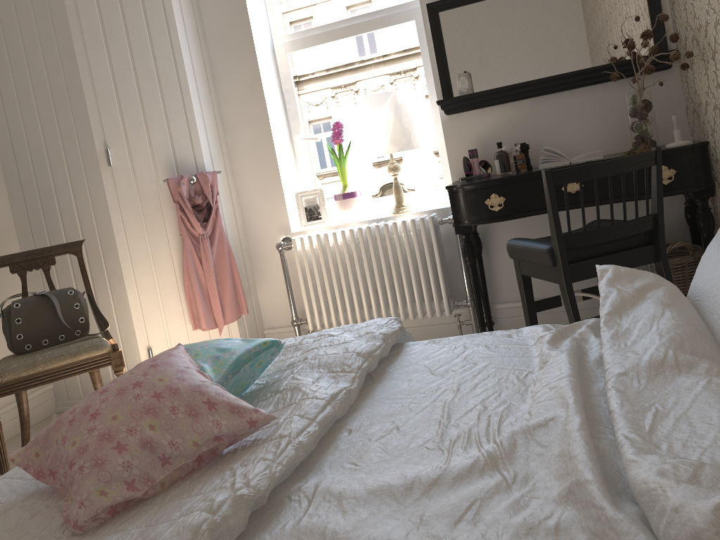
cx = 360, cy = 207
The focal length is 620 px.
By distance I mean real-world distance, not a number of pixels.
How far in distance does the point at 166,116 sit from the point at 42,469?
92.8 inches

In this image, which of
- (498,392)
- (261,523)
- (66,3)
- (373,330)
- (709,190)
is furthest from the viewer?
(66,3)

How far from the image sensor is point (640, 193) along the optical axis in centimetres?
259

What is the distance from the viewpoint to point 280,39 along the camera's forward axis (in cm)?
370

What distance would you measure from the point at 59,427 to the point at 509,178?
2072mm

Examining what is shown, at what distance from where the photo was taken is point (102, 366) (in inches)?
101

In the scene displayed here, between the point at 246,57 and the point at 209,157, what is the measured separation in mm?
614

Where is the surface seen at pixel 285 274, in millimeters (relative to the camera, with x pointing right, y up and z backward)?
(-412, -372, -3446)

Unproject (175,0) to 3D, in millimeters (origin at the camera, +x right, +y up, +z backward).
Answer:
(-982, 1102, -3300)

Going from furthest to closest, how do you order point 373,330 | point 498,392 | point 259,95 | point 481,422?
point 259,95
point 373,330
point 498,392
point 481,422

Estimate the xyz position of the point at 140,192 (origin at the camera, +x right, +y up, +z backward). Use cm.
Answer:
(-112, 8, -316)

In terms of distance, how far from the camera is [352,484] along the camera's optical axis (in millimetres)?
974

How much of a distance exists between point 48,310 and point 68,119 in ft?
3.33

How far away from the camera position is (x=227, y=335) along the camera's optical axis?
3342 mm

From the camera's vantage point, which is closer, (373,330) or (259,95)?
(373,330)

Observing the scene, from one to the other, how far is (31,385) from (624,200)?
7.69 feet

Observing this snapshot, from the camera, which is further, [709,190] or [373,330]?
[709,190]

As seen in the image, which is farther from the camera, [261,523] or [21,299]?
[21,299]

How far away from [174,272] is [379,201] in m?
1.20

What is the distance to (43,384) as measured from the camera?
2457 mm

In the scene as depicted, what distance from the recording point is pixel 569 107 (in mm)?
3018

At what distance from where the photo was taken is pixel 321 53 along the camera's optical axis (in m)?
3.62

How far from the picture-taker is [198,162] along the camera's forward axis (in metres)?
3.30
